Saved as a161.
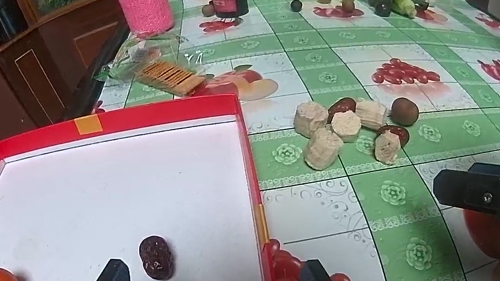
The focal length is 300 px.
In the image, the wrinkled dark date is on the left.
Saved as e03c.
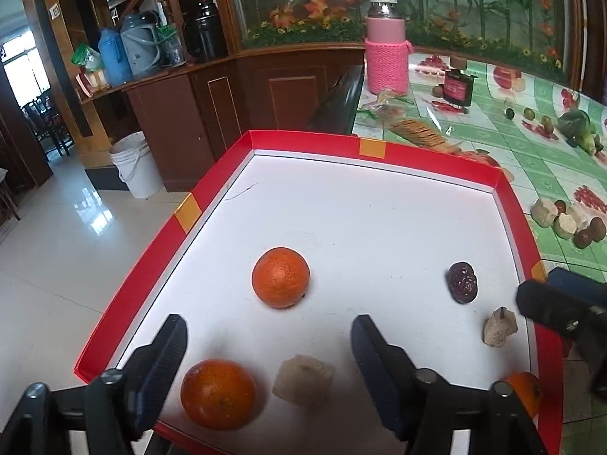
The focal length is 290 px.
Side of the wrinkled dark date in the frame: right.
